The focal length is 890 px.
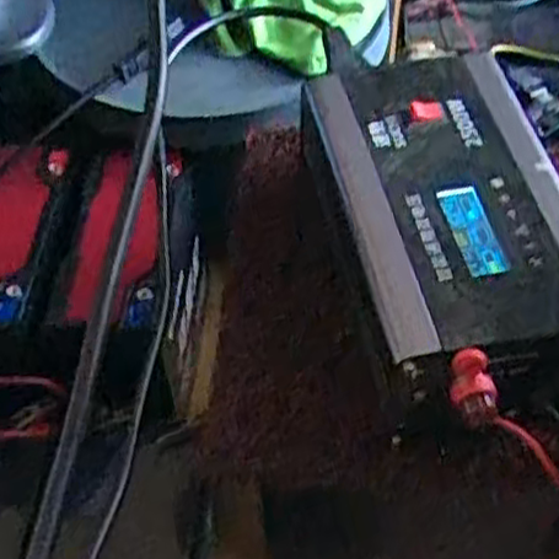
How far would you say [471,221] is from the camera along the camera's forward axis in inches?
15.79

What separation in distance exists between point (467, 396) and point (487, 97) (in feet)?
0.586

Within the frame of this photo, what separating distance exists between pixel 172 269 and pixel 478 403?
36.7 cm

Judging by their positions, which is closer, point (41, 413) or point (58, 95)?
point (41, 413)

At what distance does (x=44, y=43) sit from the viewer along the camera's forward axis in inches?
24.21

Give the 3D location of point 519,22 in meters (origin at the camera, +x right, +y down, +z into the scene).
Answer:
(0.208, -0.223, 0.789)

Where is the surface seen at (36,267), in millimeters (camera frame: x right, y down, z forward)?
(-172, -8, 629)

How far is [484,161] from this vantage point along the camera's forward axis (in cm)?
42.1

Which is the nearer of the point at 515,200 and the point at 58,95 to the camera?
the point at 515,200

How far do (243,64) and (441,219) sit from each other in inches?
12.69

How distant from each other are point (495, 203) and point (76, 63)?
38.8 centimetres

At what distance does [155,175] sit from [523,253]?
0.971ft

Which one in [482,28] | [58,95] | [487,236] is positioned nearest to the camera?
[487,236]

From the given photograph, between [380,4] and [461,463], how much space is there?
1.196 ft

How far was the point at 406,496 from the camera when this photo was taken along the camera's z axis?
628 mm

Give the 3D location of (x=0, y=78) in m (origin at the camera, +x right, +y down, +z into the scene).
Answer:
(-0.191, -0.138, 0.616)

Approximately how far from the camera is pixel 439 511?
627 millimetres

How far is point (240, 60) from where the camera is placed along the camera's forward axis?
675mm

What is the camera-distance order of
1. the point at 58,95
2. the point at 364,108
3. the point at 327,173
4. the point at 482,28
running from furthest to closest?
the point at 482,28
the point at 58,95
the point at 327,173
the point at 364,108

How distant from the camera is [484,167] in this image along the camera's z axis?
0.418 metres

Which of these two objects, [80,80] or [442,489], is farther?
[80,80]

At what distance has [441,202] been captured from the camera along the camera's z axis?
0.407 meters

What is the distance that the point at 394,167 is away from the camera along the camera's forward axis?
1.381 feet
